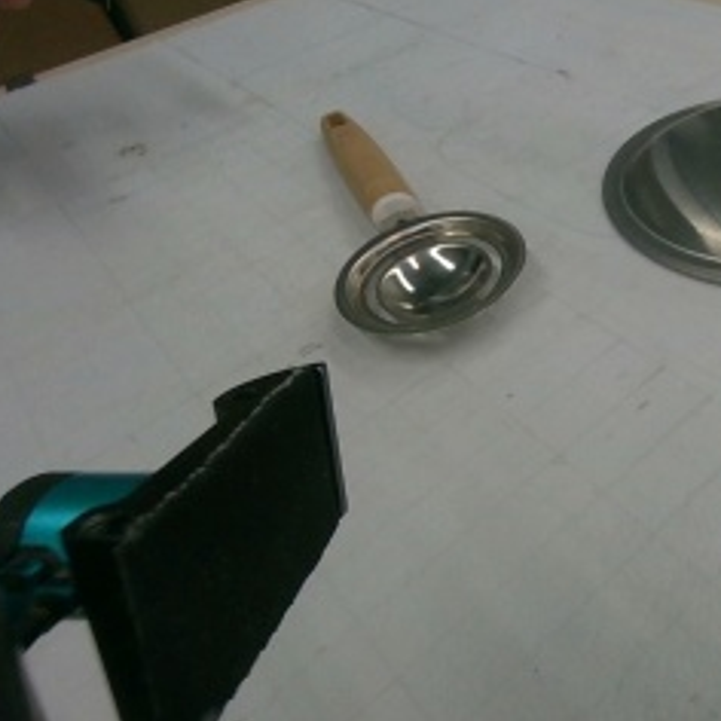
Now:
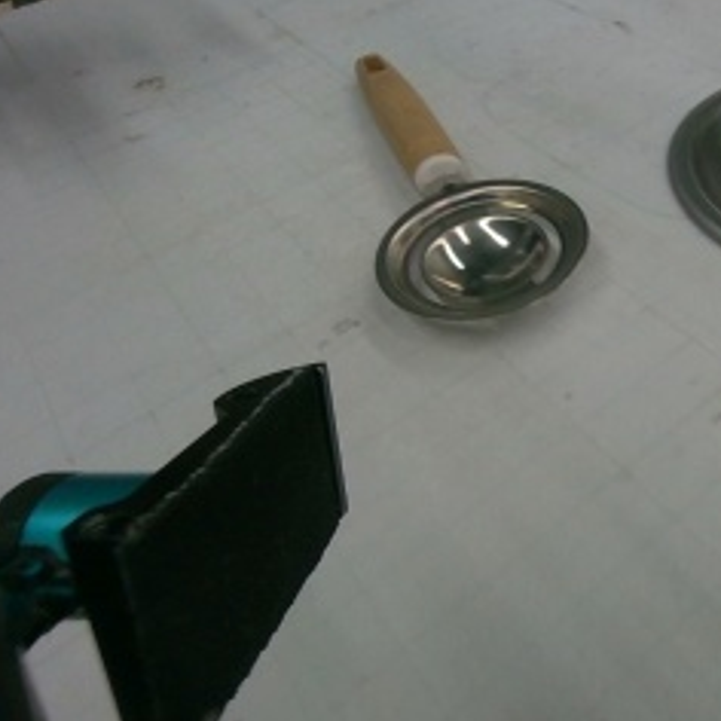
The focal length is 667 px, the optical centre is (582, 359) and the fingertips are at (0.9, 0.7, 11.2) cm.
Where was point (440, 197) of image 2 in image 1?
[395, 230]
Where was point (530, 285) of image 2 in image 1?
[474, 301]
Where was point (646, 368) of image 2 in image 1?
[579, 367]
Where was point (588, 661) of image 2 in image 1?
[524, 619]
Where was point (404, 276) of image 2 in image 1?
[362, 301]
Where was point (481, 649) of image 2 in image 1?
[429, 615]
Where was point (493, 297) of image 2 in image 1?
[441, 314]
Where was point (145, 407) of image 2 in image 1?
[126, 431]
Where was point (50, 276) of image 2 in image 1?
[40, 323]
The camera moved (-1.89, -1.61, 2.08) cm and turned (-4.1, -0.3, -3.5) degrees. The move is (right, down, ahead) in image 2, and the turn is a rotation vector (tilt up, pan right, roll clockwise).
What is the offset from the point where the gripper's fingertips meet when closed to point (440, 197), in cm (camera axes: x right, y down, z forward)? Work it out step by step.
Match in image 1: (395, 230)
Lens distortion: small
Corrected for the turn = (395, 230) rotated by (4.1, 0.3, 3.5) degrees = (405, 169)
Parallax in x = 405 − 440 = -35 px
Pixels from centre = 405 − 582 = -177 px
Depth = (focal length × move right − pixels from centre × move ahead) ÷ parallax = (667 × (-1.89) − (-177) × 2.08) ÷ (-35) = (-1260.63 − (-368.16)) ÷ (-35) = -892.47 ÷ (-35) = 25.5 cm
Right of the camera = (x − centre x) × depth ÷ focal length = (440 − 582) × 25.5 ÷ 667 = -5.4 cm
Down from the camera = (y − centre y) × depth ÷ focal length = (197 − 359) × 25.5 ÷ 667 = -6.2 cm
Offset = (right, down, depth) − fingertips = (-5.4, -6.2, 25.5) − (0.9, 0.7, 11.2) = (-6.3, -6.9, 14.3) cm
If I closed now, would that point be between the fingertips? no
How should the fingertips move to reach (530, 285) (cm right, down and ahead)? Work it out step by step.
Match in image 1: (474, 301)
Lens distortion: small
Corrected for the turn = (474, 301) rotated by (4.1, 0.3, 3.5) degrees = (482, 246)
Parallax in x = 482 − 530 = -48 px
Pixels from centre = 482 − 582 = -100 px
Depth = (focal length × move right − pixels from centre × move ahead) ÷ parallax = (667 × (-1.89) − (-100) × 2.08) ÷ (-48) = (-1260.63 − (-208)) ÷ (-48) = -1052.63 ÷ (-48) = 21.9 cm
Right of the camera = (x − centre x) × depth ÷ focal length = (530 − 582) × 21.9 ÷ 667 = -1.7 cm
Down from the camera = (y − centre y) × depth ÷ focal length = (285 − 359) × 21.9 ÷ 667 = -2.4 cm
Offset = (right, down, depth) − fingertips = (-1.7, -2.4, 21.9) − (0.9, 0.7, 11.2) = (-2.6, -3.1, 10.7) cm
If I closed now, would that point be between the fingertips? no
